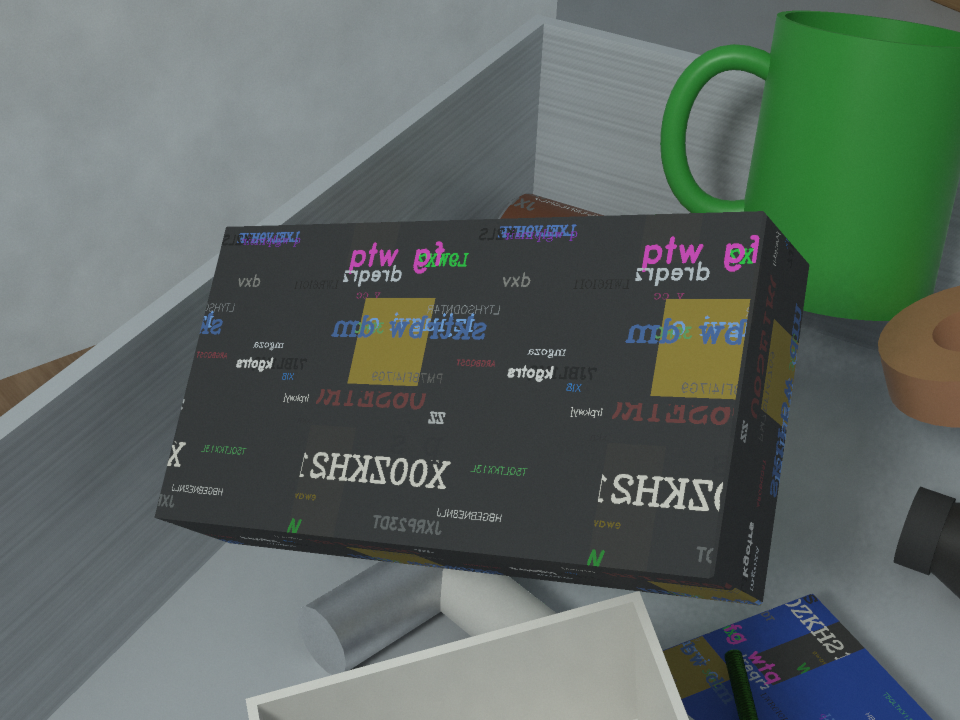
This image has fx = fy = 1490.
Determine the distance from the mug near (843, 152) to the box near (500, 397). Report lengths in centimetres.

21.4 centimeters

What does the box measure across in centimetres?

9.6 centimeters

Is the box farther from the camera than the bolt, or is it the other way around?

the bolt

